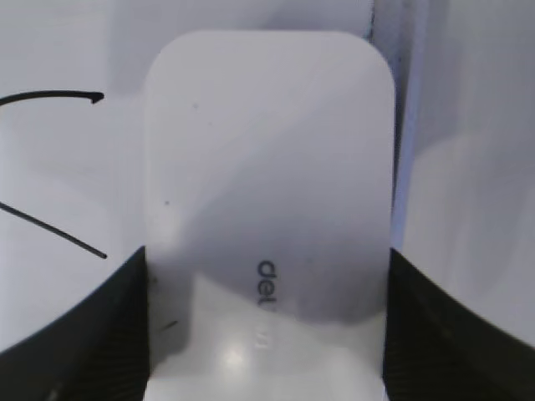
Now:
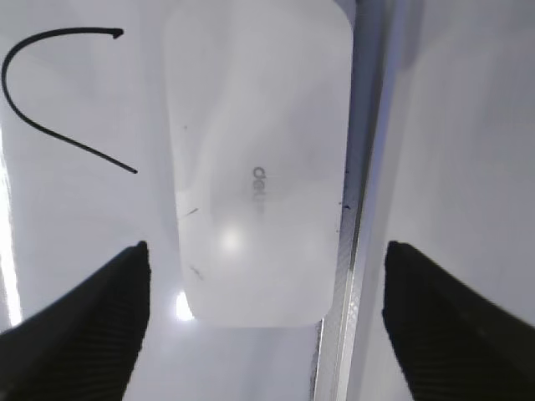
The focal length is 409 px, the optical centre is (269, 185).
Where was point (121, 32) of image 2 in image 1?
[101, 96]
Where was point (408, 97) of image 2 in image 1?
[428, 178]
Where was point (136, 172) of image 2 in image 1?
[105, 257]
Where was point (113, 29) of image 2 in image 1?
[91, 93]
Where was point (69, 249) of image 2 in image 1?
hidden
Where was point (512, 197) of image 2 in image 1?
out of view
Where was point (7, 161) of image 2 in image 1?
out of view
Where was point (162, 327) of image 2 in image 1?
out of view
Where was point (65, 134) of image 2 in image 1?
[25, 210]
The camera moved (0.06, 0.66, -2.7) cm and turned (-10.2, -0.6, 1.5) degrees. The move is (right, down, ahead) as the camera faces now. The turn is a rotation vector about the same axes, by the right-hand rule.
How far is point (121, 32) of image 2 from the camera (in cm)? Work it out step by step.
Same point in image 1: (101, 96)
Lens distortion: small
With the camera's turn undone = (101, 96) rotated by (10.2, 0.6, -1.5) degrees = (93, 21)
Parallax in x = 93 − 121 = -28 px
Pixels from centre = 93 − 269 = -176 px
Depth = (focal length × move right − pixels from centre × move ahead) / parallax = (409 × 0.06 − (-176) × (-2.7)) / (-28) = (24.54 − 475.2) / (-28) = -450.66 / (-28) = 16.1 cm
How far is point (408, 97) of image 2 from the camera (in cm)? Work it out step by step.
Same point in image 1: (428, 178)
Lens distortion: small
With the camera's turn undone = (428, 178) rotated by (10.2, 0.6, -1.5) degrees = (435, 100)
Parallax in x = 435 − 408 = 27 px
Pixels from centre = 435 − 269 = 166 px
Depth = (focal length × move right − pixels from centre × move ahead) / parallax = (409 × 0.06 − 166 × (-2.7)) / 27 = (24.54 − (-448.2)) / 27 = 472.74 / 27 = 17.5 cm
